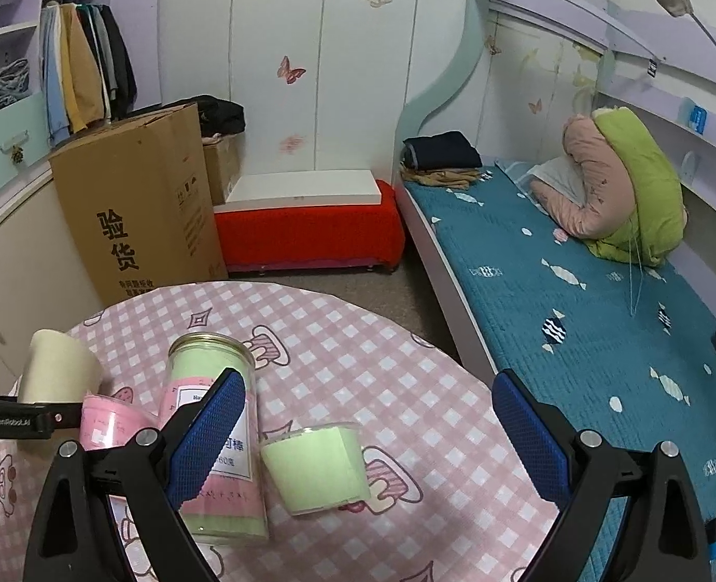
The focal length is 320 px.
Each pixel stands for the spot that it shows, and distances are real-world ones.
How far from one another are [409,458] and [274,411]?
4.21 inches

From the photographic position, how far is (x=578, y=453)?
6.0cm

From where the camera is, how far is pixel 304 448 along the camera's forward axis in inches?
6.04

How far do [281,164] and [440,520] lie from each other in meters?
1.508

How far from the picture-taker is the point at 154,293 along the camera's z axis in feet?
1.053

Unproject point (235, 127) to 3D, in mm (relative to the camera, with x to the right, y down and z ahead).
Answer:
(-503, -662, 1117)

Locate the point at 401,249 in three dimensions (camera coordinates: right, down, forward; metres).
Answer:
(0.188, -0.180, 1.371)

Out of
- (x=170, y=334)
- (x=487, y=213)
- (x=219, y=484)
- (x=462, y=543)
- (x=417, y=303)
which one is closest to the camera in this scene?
(x=219, y=484)

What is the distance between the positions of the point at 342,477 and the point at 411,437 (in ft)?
0.284

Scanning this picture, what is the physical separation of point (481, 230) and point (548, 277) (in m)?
0.285

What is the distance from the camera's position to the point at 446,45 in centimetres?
108.1

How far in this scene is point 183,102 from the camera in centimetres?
103.3

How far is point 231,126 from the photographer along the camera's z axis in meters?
1.091

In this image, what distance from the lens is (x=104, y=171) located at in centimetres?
63.0

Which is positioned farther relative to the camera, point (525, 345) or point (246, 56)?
point (246, 56)

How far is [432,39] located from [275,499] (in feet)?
5.158

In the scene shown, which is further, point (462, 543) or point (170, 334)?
point (170, 334)

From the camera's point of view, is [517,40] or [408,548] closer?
[408,548]

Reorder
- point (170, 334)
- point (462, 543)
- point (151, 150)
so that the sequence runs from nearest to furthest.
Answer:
1. point (462, 543)
2. point (170, 334)
3. point (151, 150)

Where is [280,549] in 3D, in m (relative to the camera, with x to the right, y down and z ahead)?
(-0.050, 0.163, 0.149)

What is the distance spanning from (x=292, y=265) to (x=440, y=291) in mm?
671

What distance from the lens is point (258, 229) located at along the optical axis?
3.965ft

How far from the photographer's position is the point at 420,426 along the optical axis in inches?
8.77
